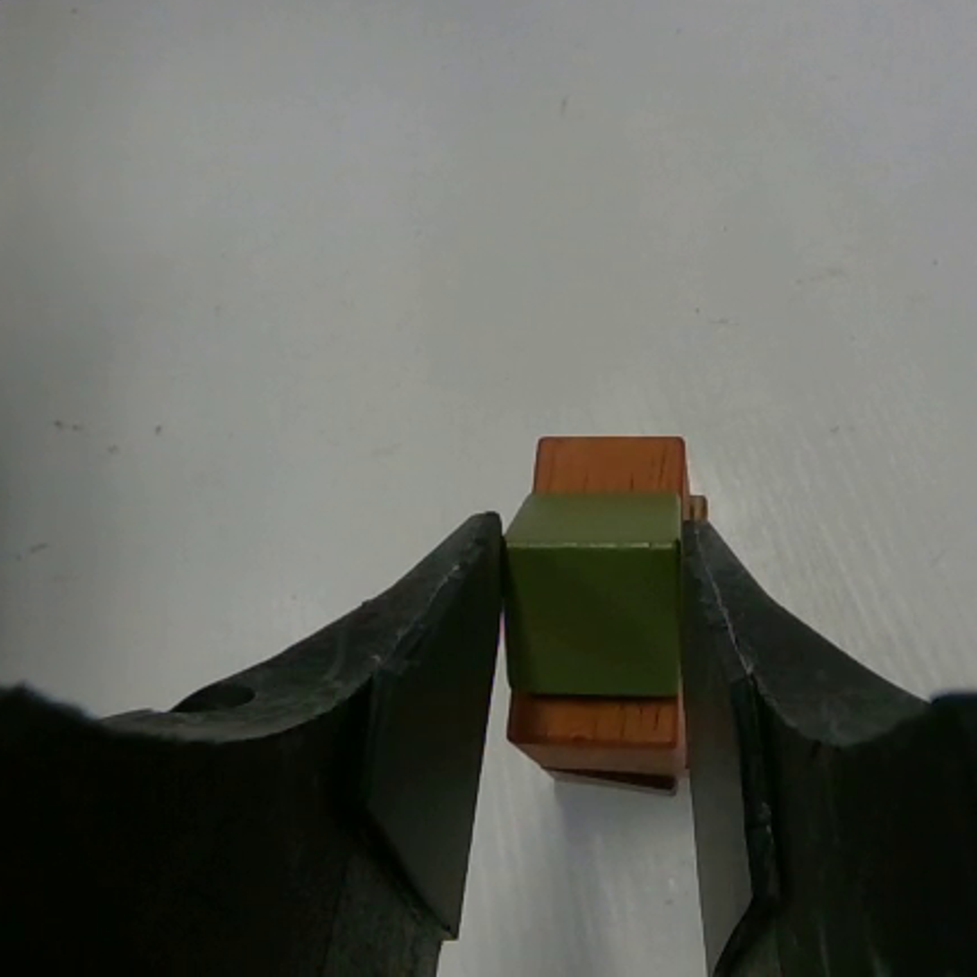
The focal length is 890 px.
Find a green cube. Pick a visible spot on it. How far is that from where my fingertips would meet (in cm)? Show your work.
Where the fingertips would meet: pixel (588, 542), depth ~ 14.9 cm
Green cube: pixel (593, 611), depth ~ 14.6 cm
Forward = object depth - fingertip depth = 14.6 - 14.9 = -0.3 cm
Right of the fingertips ~ 0.1 cm
Down from the fingertips ~ 1.1 cm
Total distance = sqrt(forward**2 + right**2 + down**2) = sqrt((-0.3)**2 + 0.1**2 + 1.1**2) = 1.1 cm
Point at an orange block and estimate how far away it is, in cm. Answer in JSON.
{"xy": [609, 467], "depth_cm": 17.3}
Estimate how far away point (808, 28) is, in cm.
33.9
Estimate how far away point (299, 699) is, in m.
0.075
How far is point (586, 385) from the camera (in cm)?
27.2
